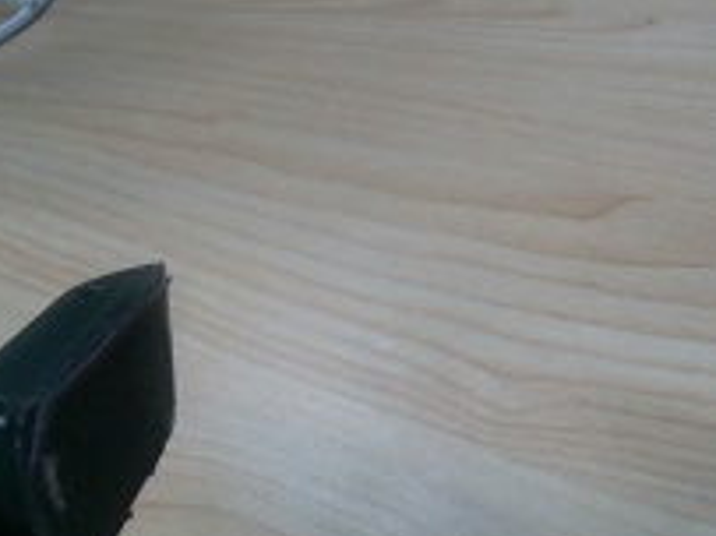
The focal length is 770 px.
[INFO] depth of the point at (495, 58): 25.6 centimeters
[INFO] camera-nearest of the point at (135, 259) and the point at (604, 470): the point at (604, 470)
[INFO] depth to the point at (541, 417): 15.1 centimeters
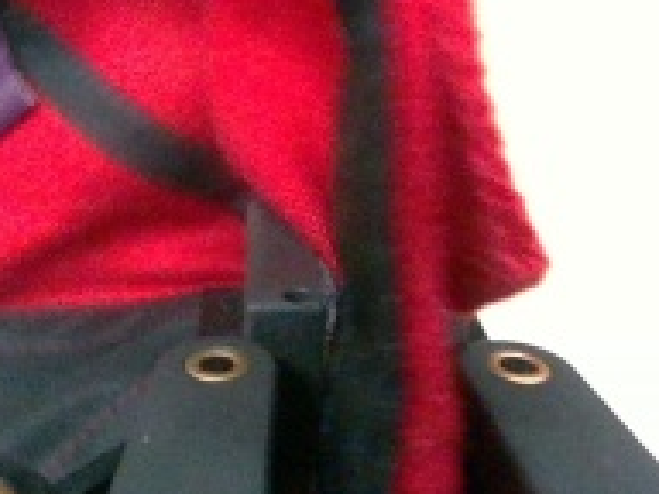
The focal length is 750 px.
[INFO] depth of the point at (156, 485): 5.9 centimeters
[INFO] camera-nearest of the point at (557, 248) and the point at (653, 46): the point at (557, 248)
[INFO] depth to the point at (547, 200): 27.5 centimeters
